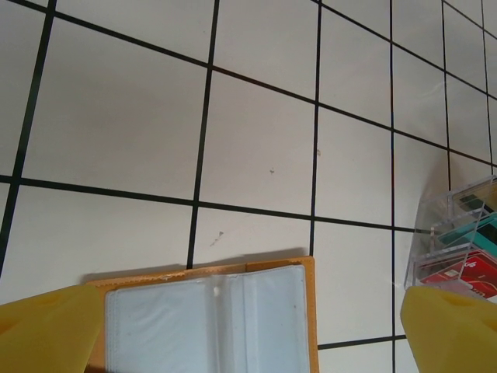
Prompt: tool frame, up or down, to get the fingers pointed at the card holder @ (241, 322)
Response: down

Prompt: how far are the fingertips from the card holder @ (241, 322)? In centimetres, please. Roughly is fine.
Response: 12 centimetres

